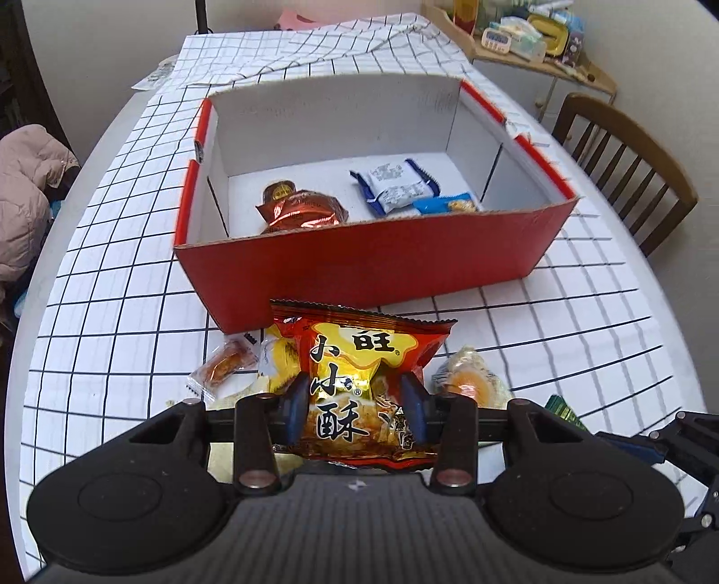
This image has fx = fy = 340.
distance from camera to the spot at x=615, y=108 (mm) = 572
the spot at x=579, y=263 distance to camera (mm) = 315
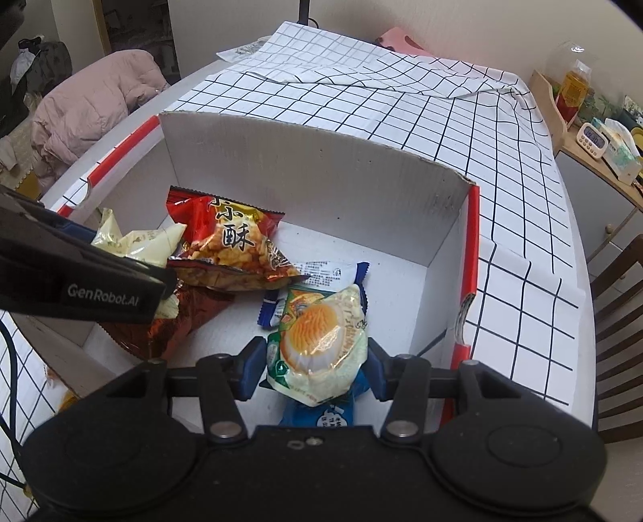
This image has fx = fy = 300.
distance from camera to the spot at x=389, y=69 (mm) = 532
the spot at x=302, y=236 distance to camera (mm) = 284
